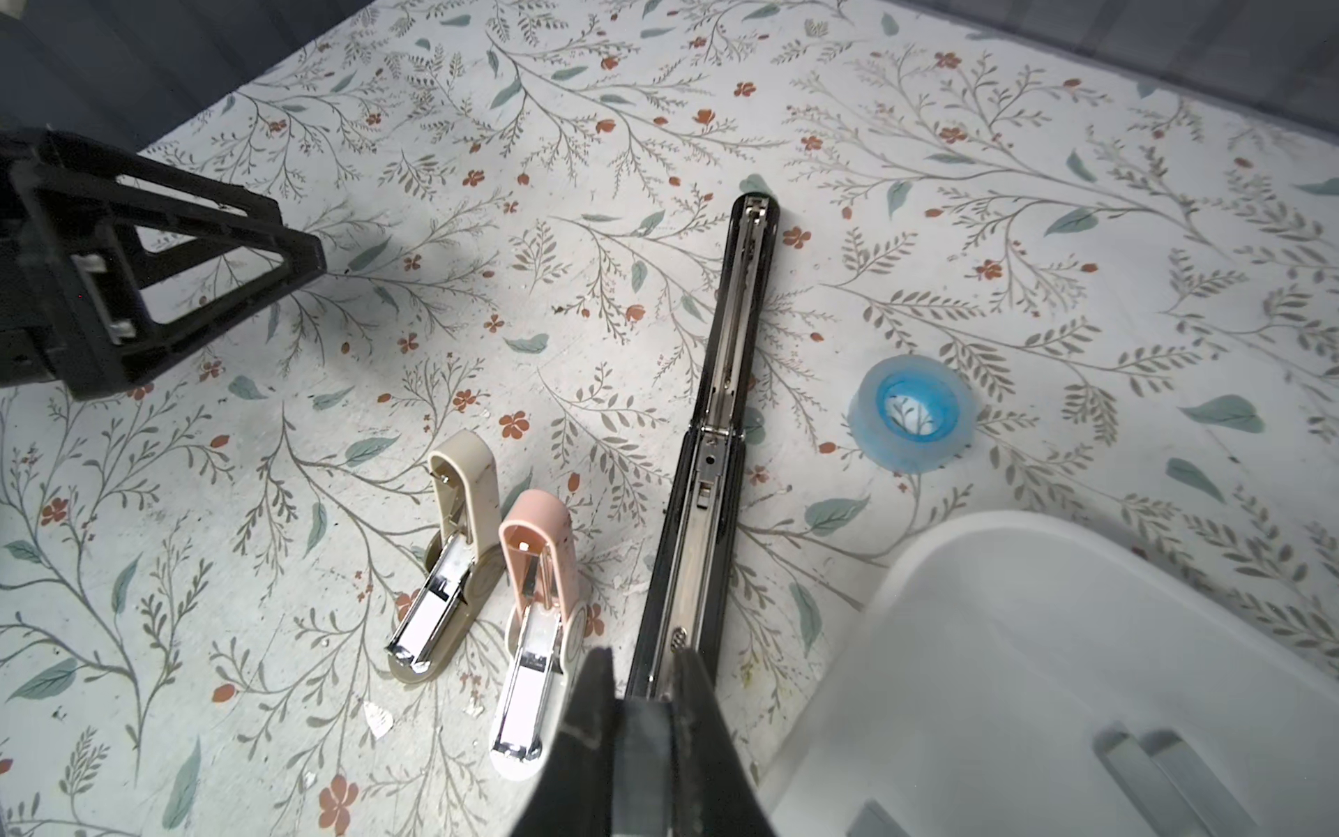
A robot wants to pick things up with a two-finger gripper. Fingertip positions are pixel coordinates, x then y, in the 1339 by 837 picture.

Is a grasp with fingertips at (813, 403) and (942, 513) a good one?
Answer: No

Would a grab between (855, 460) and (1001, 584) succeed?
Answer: No

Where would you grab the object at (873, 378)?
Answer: [[842, 372], [974, 474]]

